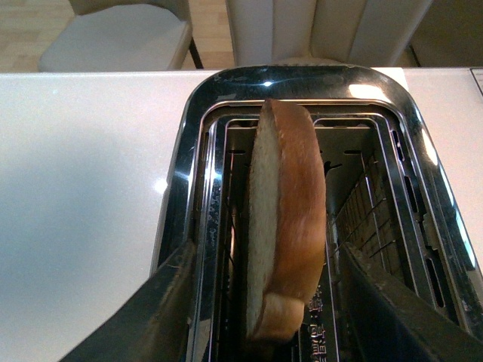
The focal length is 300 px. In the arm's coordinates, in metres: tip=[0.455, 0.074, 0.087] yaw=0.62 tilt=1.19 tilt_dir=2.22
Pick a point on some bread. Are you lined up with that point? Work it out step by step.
Bread: at (287, 211)
Going straight down, the gripper lands at: (264, 253)
Gap right in the image ≈ 0.008 m
Gap up in the image ≈ 0.013 m
Image right, in the arm's axes = (cos(yaw), sin(yaw)) = (cos(0.62), sin(0.62)) = (0.814, 0.581)
Image up, in the arm's axes = (-sin(yaw), cos(yaw)) = (-0.581, 0.814)
Move = gap right * image right + gap up * image up = 0.008 * (0.814, 0.581) + 0.013 * (-0.581, 0.814) = (-0.001, 0.015) m
Target = tip + move = (0.455, 0.074) + (-0.001, 0.015) = (0.454, 0.089) m
Distance to move = sqrt((-0.001)^2 + 0.015^2) = 0.015 m
Lined up (within 0.02 m)? 0.015 < 0.02, so yes
